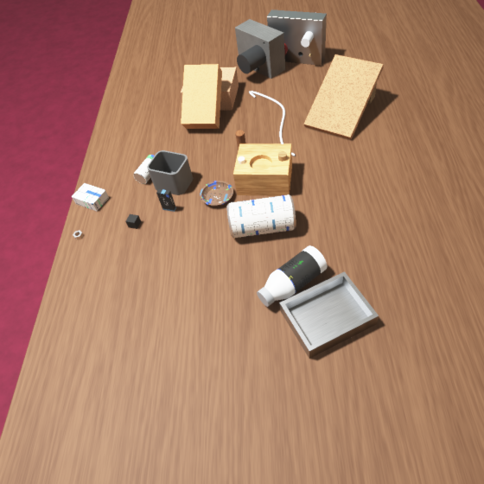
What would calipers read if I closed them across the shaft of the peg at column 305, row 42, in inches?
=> 0.9 in
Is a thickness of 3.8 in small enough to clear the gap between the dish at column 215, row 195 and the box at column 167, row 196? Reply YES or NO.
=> NO
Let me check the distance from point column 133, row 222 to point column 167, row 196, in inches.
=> 3.3 in
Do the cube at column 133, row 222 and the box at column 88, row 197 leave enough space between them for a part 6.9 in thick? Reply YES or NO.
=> NO
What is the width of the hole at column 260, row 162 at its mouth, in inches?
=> 1.8 in
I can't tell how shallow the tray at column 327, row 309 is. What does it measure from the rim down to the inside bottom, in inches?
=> 0.9 in
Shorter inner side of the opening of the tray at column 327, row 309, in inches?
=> 3.2 in
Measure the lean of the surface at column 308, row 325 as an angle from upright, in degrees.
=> 90 degrees
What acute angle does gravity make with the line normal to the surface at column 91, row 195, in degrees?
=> 0 degrees
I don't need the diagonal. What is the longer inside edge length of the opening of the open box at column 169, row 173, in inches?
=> 2.6 in
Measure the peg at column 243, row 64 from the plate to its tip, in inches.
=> 2.2 in
